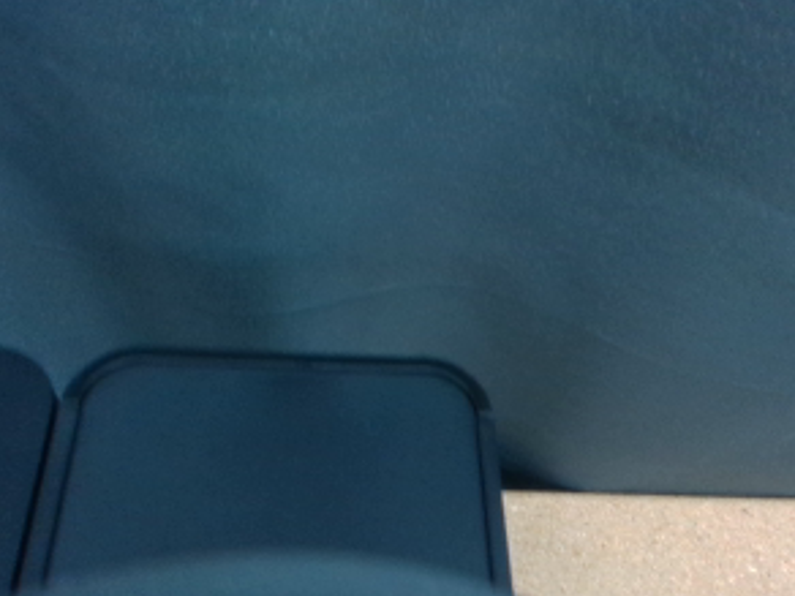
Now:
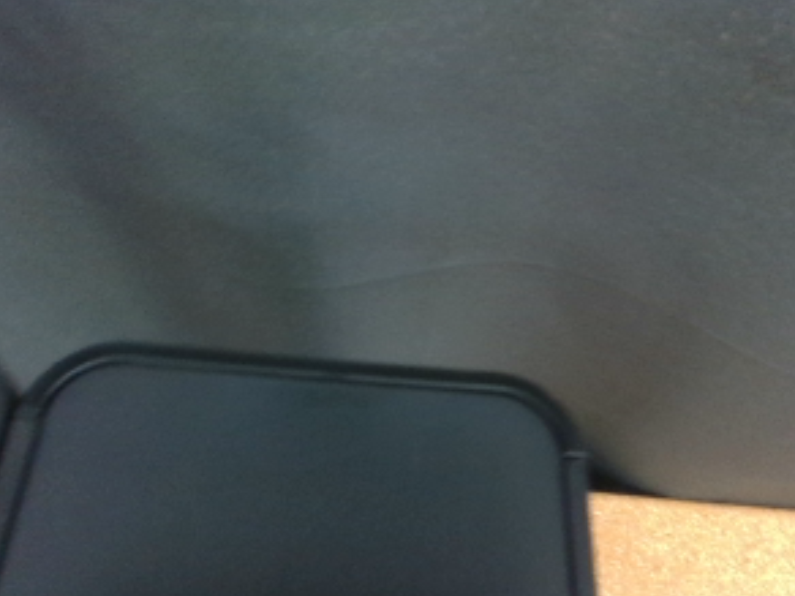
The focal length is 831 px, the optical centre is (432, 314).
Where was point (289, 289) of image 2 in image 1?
[248, 315]
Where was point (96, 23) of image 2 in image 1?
[96, 98]
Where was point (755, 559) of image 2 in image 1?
[662, 540]
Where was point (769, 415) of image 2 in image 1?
[658, 406]
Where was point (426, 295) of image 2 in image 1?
[366, 315]
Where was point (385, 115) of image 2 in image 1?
[330, 165]
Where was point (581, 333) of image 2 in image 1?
[499, 344]
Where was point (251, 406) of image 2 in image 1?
[244, 387]
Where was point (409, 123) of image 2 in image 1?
[350, 171]
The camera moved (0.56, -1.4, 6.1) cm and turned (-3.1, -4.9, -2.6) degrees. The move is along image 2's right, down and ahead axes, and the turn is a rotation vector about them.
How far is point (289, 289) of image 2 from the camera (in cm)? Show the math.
In image 1: (248, 315)
Lens distortion: small
Corrected for the turn = (248, 315) rotated by (3.1, 4.9, 2.6) degrees = (322, 264)
Shift in x = 322 - 289 = 33 px
Pixels from centre = 322 - 432 = -110 px
Depth = (focal length * move right - pixels from centre * move ahead) / shift = (831 * 0.56 - (-110) * 6.1) / 33 = (465.36 - (-671)) / 33 = 1136.36 / 33 = 34.4 cm
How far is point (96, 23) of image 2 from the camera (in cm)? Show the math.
In image 1: (96, 98)
Lens distortion: small
Corrected for the turn = (96, 98) rotated by (3.1, 4.9, 2.6) degrees = (182, 43)
Shift in x = 182 - 96 = 86 px
Pixels from centre = 182 - 432 = -250 px
Depth = (focal length * move right - pixels from centre * move ahead) / shift = (831 * 0.56 - (-250) * 6.1) / 86 = (465.36 - (-1525)) / 86 = 1990.36 / 86 = 23.1 cm
